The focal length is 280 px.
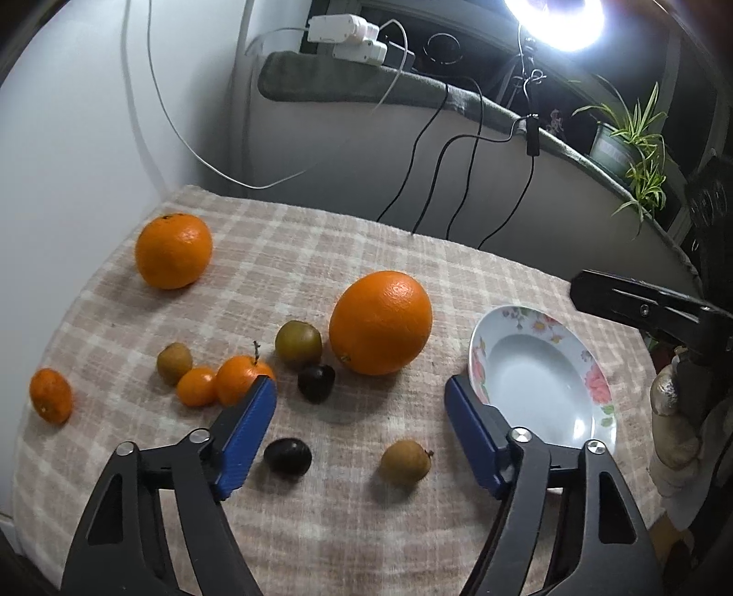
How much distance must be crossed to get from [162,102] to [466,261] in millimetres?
423

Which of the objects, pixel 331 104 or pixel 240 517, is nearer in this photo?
pixel 240 517

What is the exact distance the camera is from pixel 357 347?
16.6cm

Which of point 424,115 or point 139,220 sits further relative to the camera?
point 424,115

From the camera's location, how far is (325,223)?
1.023 ft

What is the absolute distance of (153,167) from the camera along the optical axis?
24.1 centimetres

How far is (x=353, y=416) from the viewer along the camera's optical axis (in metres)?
0.173

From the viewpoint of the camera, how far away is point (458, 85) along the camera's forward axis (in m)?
0.331

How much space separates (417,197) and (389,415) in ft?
1.248

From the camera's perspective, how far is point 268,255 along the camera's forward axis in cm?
25.8

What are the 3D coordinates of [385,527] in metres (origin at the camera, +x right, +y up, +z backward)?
(0.014, -0.127, -0.125)

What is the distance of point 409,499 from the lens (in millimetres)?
139

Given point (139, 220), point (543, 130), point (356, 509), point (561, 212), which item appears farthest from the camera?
point (561, 212)

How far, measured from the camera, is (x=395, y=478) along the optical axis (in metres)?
0.136

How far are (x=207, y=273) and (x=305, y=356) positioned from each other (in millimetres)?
129

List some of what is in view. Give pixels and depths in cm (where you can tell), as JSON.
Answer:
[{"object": "potted plant", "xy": [631, 137]}, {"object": "ring light", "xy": [555, 18]}, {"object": "brown longan-like fruit", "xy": [406, 463], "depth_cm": 13.5}, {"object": "floral plate", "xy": [600, 385]}, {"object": "checked cloth", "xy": [284, 274], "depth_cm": 24.6}, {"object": "big orange", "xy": [380, 323], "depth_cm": 16.2}]

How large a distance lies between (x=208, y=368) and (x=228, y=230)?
0.172 metres

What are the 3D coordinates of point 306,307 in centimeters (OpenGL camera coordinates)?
(-4.4, -0.2, -22.6)
